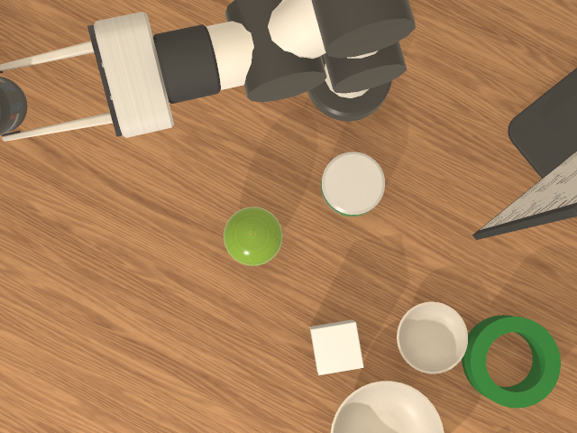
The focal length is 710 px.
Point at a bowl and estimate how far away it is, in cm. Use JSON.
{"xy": [432, 337], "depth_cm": 95.3}
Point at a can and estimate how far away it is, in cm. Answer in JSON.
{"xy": [352, 184], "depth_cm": 94.1}
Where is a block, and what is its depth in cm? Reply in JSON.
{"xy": [336, 346], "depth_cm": 89.8}
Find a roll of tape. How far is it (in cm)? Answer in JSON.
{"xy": [537, 373], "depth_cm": 92.2}
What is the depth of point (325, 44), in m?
0.667
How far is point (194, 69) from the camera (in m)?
0.721
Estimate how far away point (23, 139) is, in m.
0.983
